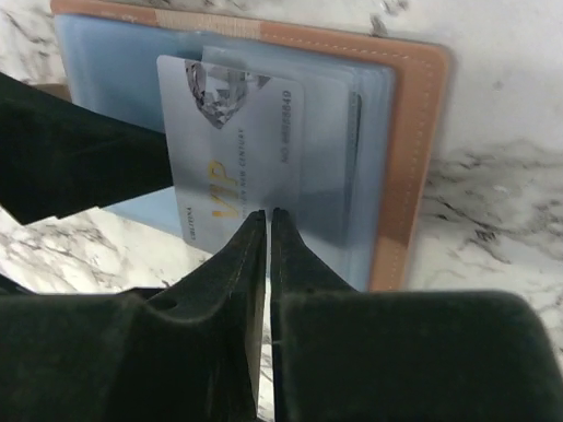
1. Is the white card positioned less than 0.017 m from the arm's fingertips?
No.
2. In the approach direction, what's the distance between the fingertips and the card holder at (419, 63)?
About 0.015 m.
3. Need the left-right offset of the card holder at (419, 63) wrt the fingertips.
0.043 m to the right.
